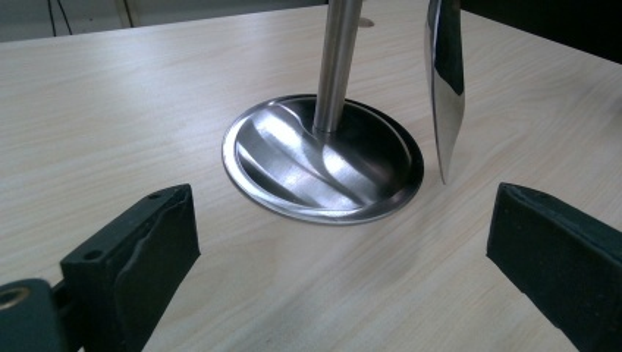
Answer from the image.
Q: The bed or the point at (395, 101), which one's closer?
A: The camera can't see the bed from here.
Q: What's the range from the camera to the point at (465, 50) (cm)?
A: about 42.4 cm
